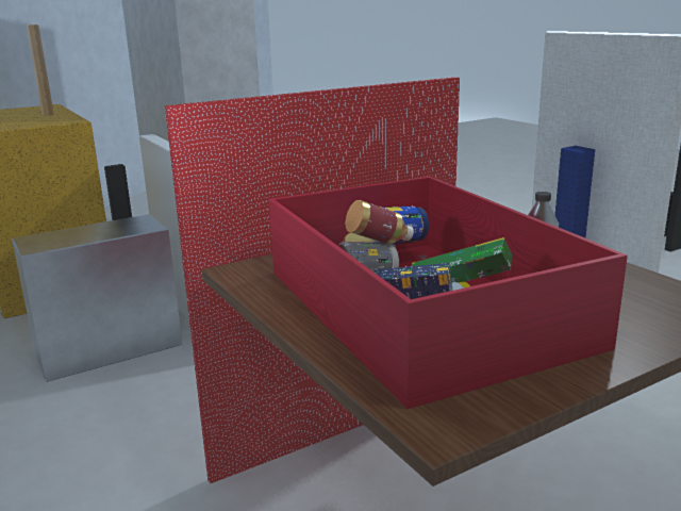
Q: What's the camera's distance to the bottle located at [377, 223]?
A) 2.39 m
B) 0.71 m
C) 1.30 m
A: C
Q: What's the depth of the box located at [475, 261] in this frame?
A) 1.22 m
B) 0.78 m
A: A
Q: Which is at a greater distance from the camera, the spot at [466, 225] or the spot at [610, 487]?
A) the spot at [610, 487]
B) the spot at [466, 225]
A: A
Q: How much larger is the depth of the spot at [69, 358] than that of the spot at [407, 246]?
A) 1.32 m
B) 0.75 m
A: B
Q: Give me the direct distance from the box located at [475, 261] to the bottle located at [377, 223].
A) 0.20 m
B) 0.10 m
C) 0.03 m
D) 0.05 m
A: A
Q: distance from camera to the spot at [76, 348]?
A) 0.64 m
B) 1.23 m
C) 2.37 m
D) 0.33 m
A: C
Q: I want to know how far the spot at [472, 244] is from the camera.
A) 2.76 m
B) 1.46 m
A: B
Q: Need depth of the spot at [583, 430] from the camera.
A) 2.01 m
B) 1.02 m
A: A
